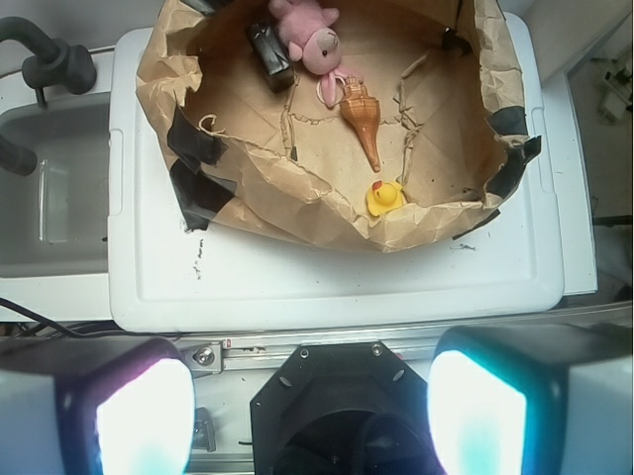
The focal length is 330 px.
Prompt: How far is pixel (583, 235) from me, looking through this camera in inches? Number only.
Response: 11.4

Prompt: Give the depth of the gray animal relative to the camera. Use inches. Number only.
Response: not visible

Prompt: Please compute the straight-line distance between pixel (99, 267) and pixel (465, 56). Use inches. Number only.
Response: 15.6

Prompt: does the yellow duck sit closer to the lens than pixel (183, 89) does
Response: no

